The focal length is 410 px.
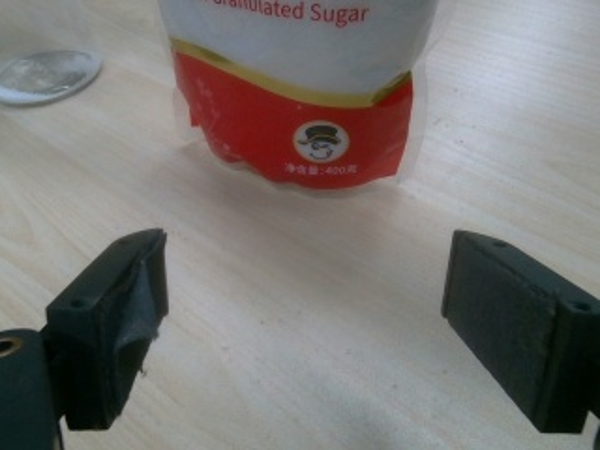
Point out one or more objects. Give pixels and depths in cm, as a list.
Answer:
- pouch (302, 92): 15.1 cm
- jar (34, 57): 23.6 cm

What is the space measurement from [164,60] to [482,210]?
0.23 m

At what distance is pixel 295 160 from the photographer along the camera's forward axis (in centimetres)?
17.8

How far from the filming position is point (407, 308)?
165 millimetres

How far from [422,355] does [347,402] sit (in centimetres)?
3.3

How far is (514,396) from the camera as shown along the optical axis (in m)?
0.08

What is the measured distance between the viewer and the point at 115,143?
0.23m

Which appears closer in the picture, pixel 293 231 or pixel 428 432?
pixel 428 432

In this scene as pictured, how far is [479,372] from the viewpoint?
15.0 cm

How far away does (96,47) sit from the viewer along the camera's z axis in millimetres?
290

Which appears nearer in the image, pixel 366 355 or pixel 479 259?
pixel 479 259

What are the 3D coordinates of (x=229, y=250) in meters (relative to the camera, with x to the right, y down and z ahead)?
(-0.032, 0.011, 0.181)

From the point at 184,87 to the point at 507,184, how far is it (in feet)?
0.53

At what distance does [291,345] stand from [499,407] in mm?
73

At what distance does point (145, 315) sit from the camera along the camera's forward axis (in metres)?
0.08

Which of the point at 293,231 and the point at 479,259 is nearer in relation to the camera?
the point at 479,259

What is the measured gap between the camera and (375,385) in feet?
0.48

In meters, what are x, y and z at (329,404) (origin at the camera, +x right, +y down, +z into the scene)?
(0.010, 0.062, 0.141)
